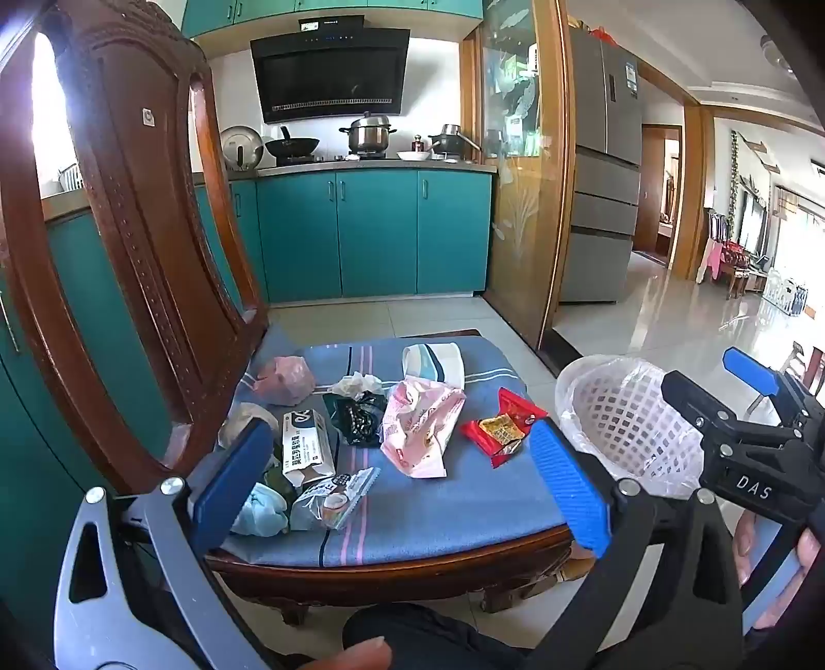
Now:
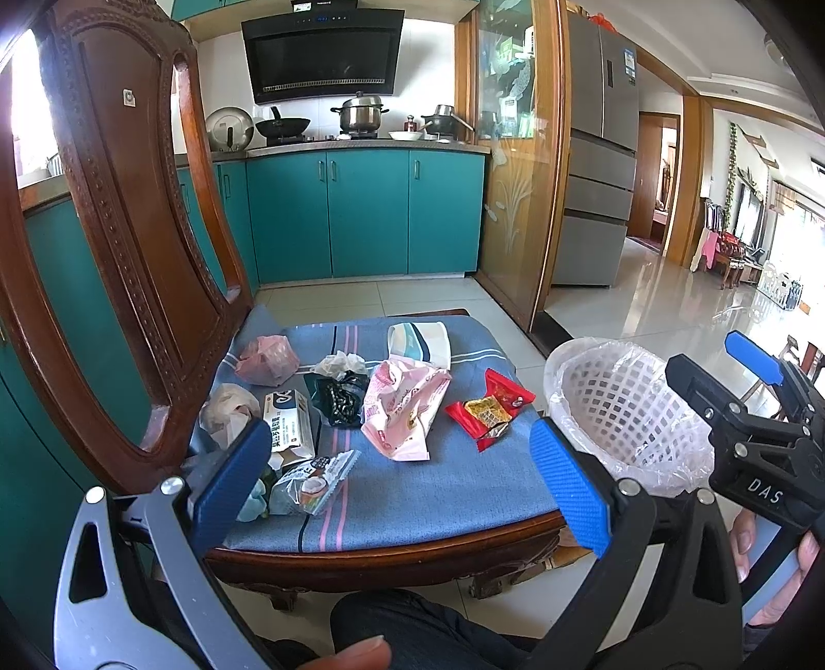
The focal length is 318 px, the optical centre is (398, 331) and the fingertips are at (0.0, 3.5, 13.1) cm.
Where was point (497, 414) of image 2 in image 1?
[511, 431]
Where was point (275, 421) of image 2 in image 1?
[294, 440]
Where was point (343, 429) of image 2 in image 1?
[361, 447]
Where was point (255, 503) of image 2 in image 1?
[277, 519]
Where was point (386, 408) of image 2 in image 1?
[404, 427]
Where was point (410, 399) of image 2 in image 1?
[427, 418]
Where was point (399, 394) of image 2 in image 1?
[416, 414]
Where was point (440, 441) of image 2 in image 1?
[456, 458]
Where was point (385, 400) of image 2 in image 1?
[403, 419]
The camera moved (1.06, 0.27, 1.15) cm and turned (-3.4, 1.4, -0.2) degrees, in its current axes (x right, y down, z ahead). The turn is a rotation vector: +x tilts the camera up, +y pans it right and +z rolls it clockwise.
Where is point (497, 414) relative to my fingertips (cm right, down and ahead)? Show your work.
Match in image 1: (511, 431)
Lens distortion: small
Corrected for the turn = (511, 431) rotated by (3.4, -1.4, 0.2) degrees = (500, 410)
Shift in y = 410 - 414 = -4 px, too small to triangulate
Depth ≈ 35.2 cm
Right of the camera ≈ 11.7 cm
Down from the camera ≈ 9.7 cm
Offset = (right, down, depth) - fingertips = (11.7, 9.7, 35.2) - (0.0, 3.5, 13.1) = (11.7, 6.2, 22.1) cm
Is that point where the fingertips would close? no
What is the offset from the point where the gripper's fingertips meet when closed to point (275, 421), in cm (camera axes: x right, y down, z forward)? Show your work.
Match in image 1: (294, 440)
Lens distortion: too large to triangulate
Depth ≈ 31.2 cm
Right of the camera ≈ -13.2 cm
Down from the camera ≈ 9.6 cm
Offset = (right, down, depth) - fingertips = (-13.2, 9.6, 31.2) - (0.0, 3.5, 13.1) = (-13.2, 6.1, 18.1) cm
Is that point where the fingertips would close? no
